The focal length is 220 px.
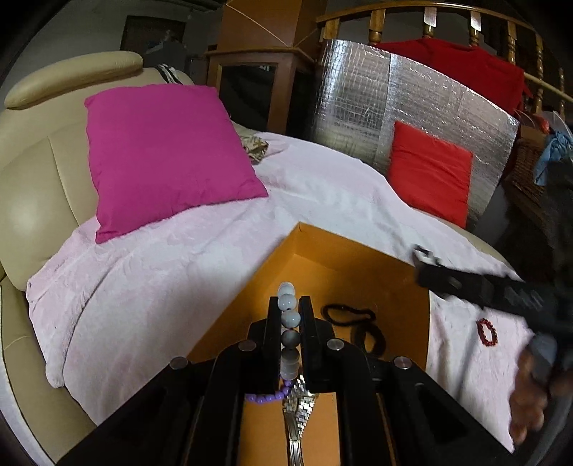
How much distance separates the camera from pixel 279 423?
0.153 m

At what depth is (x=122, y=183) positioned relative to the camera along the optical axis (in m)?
0.298

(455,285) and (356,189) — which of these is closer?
(455,285)

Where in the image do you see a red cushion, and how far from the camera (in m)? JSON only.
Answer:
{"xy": [429, 172], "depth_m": 0.708}

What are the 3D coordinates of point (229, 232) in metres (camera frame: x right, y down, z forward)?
(-0.096, -0.024, 0.369)

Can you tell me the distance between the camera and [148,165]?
0.326 metres

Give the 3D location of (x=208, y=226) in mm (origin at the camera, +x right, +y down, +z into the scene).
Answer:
(-141, -37, 381)

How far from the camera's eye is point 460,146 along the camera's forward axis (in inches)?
27.33

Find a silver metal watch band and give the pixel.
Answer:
(299, 402)

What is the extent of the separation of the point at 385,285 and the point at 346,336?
0.110 m

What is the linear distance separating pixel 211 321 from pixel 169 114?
0.417 metres

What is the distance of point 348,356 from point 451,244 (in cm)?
58.0

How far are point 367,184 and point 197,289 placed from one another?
0.511 meters

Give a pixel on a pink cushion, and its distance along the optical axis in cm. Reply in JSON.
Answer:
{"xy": [164, 157], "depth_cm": 34.6}

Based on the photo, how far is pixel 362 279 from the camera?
0.310m

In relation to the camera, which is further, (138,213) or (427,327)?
(138,213)

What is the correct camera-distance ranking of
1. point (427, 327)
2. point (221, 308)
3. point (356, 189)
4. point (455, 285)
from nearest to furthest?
1. point (455, 285)
2. point (427, 327)
3. point (221, 308)
4. point (356, 189)

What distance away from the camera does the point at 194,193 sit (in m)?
0.390

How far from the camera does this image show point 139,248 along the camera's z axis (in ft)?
1.004

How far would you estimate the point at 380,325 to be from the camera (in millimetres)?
251
